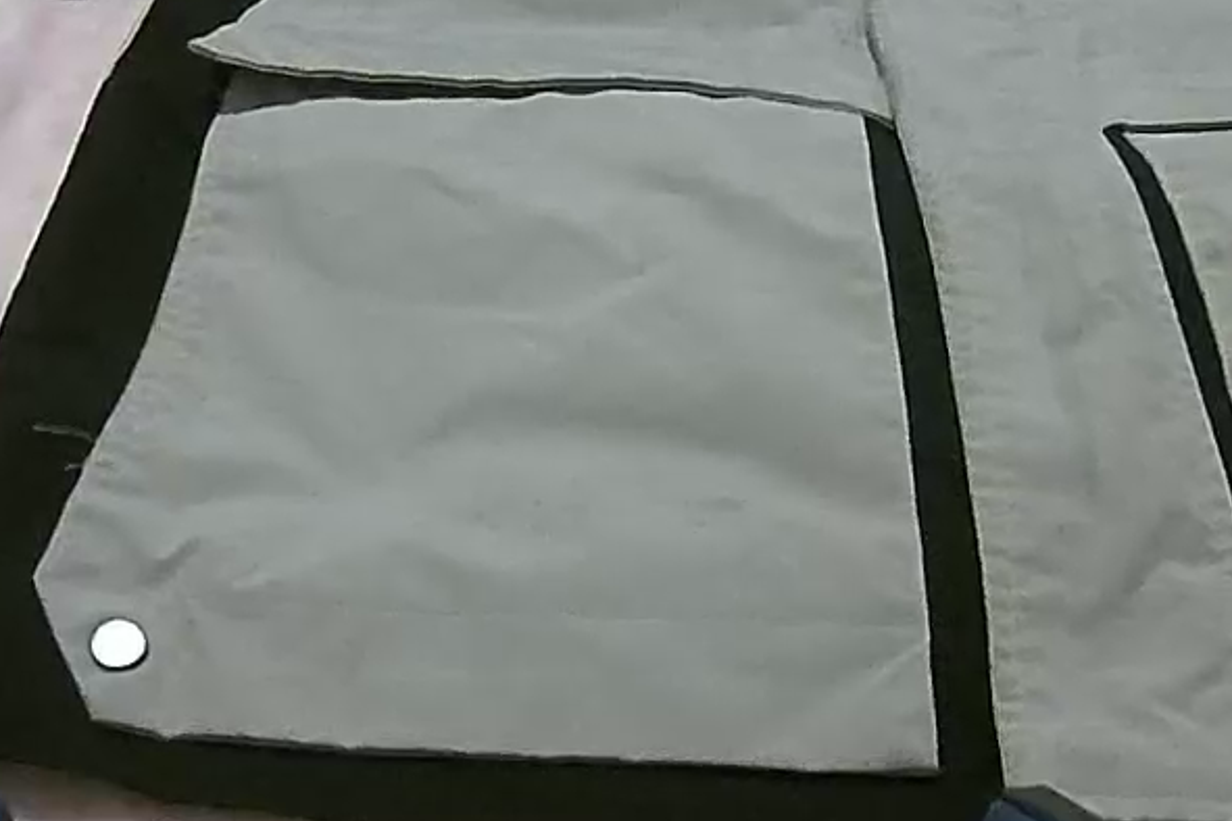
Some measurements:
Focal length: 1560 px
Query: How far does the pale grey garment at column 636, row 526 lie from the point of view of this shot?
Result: It's about 32.9 centimetres away.
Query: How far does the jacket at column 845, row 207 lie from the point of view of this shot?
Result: It's about 39.2 centimetres away.
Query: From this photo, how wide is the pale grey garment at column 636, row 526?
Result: Close to 18.3 centimetres.
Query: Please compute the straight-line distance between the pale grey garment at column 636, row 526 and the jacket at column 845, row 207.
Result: I'd say 11.6 centimetres.
